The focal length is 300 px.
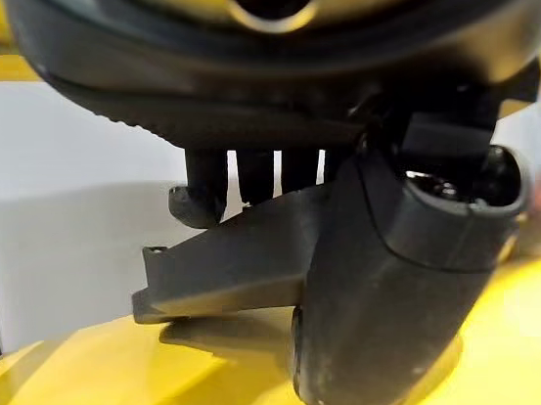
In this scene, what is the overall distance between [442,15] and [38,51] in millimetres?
63

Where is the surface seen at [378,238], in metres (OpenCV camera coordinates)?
(0.022, 0.008, 0.060)

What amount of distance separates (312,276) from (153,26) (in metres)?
0.064

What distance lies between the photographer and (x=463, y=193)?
0.192ft

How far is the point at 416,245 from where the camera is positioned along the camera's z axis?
58 millimetres

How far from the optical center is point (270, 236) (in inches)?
3.56

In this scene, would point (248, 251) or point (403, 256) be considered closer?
point (403, 256)

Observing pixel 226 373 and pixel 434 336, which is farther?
pixel 226 373

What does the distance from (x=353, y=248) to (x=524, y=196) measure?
0.034m

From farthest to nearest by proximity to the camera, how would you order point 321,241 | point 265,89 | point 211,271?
point 211,271
point 321,241
point 265,89

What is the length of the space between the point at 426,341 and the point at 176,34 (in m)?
0.082

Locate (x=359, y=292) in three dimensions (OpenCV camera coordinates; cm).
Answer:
(2.0, 2.1, 6.6)

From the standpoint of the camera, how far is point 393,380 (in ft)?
0.249

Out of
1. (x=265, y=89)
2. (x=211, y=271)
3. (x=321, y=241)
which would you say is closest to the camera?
(x=265, y=89)

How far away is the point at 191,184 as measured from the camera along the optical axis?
127 millimetres

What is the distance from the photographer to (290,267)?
0.085 meters

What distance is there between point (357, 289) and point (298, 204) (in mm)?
29

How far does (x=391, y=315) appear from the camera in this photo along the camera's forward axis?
66mm

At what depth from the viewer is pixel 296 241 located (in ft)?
0.274

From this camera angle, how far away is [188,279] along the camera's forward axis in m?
0.112

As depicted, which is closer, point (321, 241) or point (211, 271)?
point (321, 241)

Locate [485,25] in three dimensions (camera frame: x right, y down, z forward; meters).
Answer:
(0.031, -0.025, 0.042)
